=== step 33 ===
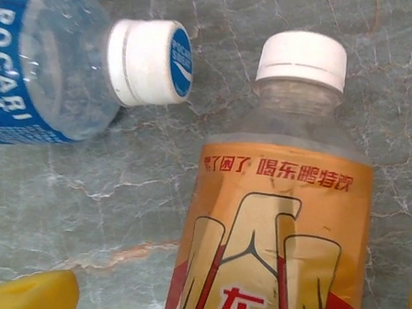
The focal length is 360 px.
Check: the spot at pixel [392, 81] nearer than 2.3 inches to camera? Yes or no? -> No
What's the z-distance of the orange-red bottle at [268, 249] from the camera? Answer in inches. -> About 3.5 inches
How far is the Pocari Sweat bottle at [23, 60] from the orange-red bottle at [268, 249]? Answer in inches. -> About 3.7 inches
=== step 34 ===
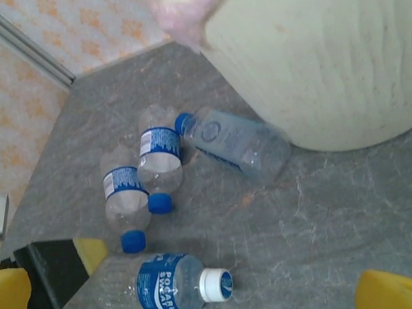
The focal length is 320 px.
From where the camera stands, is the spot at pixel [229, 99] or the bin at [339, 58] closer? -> The bin at [339, 58]
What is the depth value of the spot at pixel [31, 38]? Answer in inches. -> About 30.7 inches
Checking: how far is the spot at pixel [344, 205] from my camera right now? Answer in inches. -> About 12.5 inches
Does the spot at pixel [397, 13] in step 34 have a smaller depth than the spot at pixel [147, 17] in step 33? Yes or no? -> No
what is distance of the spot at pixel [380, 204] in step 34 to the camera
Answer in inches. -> About 11.8 inches
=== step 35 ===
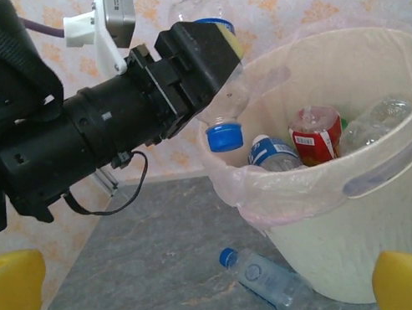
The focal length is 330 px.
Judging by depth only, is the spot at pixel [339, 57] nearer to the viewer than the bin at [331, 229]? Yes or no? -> No
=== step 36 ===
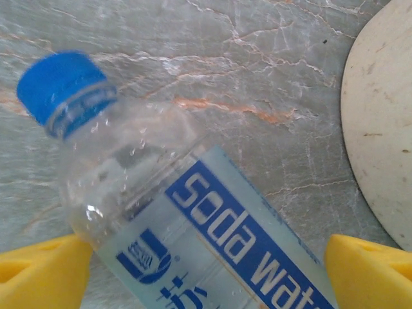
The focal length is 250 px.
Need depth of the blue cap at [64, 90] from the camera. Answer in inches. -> About 3.3 inches
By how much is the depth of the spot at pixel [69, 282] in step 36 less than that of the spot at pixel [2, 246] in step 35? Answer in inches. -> 26.5 inches
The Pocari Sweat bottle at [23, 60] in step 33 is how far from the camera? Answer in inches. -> About 4.7 inches
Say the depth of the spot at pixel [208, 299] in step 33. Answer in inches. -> About 3.6 inches
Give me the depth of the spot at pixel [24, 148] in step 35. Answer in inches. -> About 7.9 inches
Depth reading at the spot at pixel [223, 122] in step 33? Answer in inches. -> About 6.2 inches
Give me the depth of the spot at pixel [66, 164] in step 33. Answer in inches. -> About 7.0 inches
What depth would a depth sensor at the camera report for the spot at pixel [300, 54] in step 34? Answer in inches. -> About 8.9 inches
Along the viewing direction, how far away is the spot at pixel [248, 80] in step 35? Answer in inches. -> About 18.9 inches
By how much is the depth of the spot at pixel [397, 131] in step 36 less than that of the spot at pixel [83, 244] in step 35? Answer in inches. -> 31.8 inches
